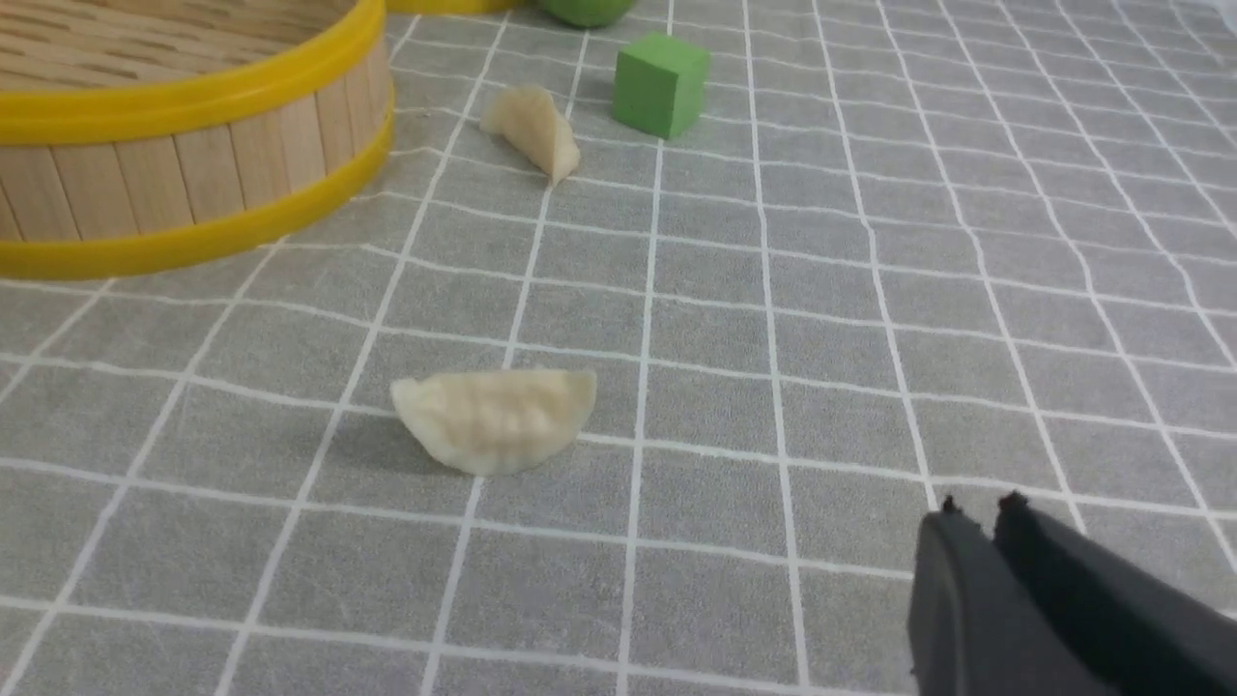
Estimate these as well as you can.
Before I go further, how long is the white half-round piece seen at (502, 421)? 5.3 cm
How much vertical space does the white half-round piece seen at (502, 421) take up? 2.3 cm
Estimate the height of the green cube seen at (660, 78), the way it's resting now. 3.8 cm
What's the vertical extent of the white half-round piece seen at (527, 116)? 2.4 cm
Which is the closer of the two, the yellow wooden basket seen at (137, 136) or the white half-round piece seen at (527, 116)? the yellow wooden basket
